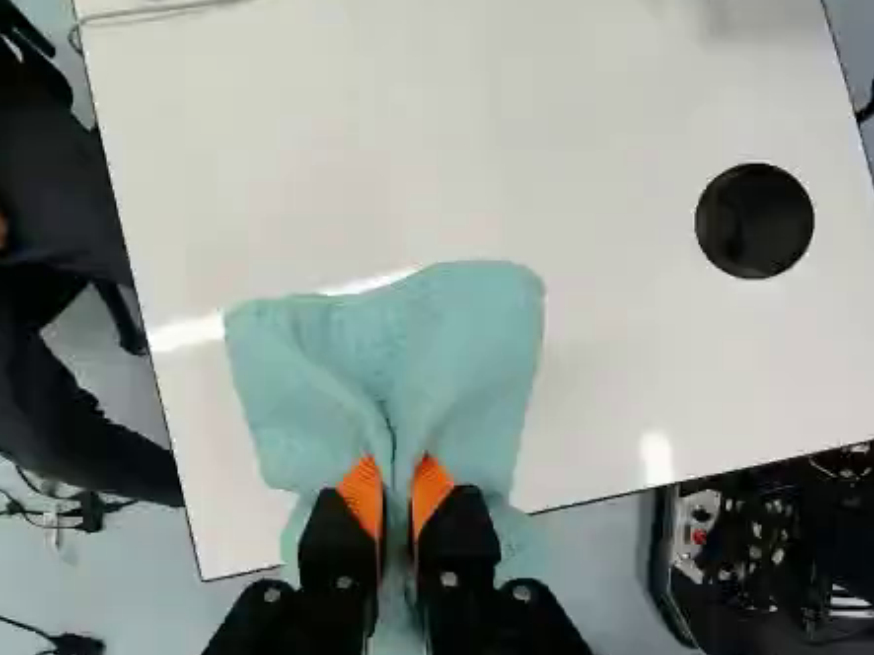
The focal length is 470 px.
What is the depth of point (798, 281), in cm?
35.7
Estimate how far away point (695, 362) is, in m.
0.36
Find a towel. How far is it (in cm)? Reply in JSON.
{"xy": [435, 362], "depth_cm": 21.1}
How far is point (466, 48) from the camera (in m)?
0.38
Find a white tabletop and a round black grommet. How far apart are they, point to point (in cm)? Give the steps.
White tabletop: at (513, 117), depth ~ 37.3 cm
Round black grommet: at (754, 223), depth ~ 35.8 cm
Offset across the image ~ 20.3 cm
Depth offset = 37.3 - 35.8 = 1.5 cm
Distance = sqrt(offset across the image**2 + depth offset**2) = sqrt(20.3**2 + 1.5**2) = 20.4 cm
